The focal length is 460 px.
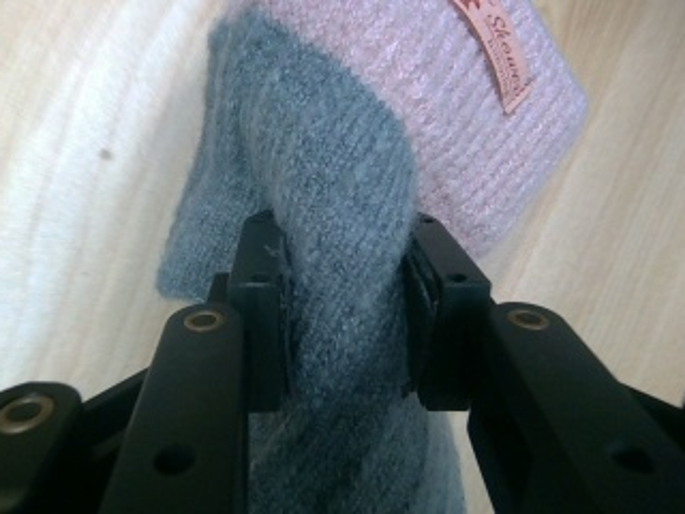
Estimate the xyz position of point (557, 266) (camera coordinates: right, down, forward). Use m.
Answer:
(0.080, 0.004, 0.179)

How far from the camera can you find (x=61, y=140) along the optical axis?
0.491ft

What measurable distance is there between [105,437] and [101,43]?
14.5 cm

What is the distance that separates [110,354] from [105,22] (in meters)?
0.115

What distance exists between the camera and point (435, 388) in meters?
0.083

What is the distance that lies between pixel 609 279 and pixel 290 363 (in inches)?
5.81

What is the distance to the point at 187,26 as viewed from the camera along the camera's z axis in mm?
160

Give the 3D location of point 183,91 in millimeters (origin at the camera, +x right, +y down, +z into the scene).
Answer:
(-56, -58, 158)

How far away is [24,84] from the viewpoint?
14.9cm

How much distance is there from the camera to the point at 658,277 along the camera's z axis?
0.187 meters

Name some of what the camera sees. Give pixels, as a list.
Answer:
- small sewn label (499,52)

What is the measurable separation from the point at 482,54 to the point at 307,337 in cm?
7.5

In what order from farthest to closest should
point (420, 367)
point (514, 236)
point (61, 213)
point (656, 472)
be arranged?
point (514, 236) → point (61, 213) → point (420, 367) → point (656, 472)

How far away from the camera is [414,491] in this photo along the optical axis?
91mm

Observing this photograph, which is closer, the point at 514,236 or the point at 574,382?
the point at 574,382

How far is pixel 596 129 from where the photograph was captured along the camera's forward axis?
7.32 inches

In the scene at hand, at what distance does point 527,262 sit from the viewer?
17.7 centimetres
